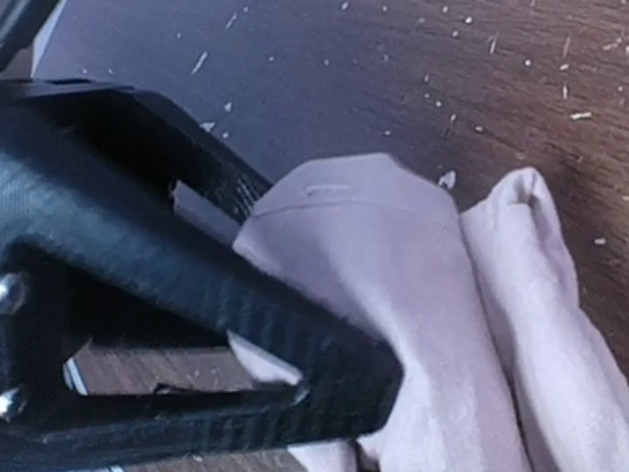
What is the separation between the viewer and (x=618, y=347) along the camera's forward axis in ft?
0.288

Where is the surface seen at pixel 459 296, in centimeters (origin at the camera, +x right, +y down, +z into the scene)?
(2.5, 1.0, 9.2)

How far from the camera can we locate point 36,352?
0.085 m

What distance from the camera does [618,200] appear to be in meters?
0.093

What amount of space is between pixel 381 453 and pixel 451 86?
0.087 meters

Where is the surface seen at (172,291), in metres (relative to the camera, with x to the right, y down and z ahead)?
(-0.021, 0.008, 0.079)

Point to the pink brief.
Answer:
[459,354]

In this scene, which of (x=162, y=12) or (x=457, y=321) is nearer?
(x=457, y=321)

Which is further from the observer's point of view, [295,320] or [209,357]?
[209,357]

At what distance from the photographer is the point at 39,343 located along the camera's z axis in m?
0.085

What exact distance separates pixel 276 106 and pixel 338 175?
0.277 feet

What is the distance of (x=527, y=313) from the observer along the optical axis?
0.279 feet

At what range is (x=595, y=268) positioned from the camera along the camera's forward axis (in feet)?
0.309

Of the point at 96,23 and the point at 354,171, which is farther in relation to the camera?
the point at 96,23

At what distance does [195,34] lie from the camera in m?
0.235

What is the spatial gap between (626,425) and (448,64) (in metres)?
0.093

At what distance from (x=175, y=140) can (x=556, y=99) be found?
0.083 m

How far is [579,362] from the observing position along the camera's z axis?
3.13 inches
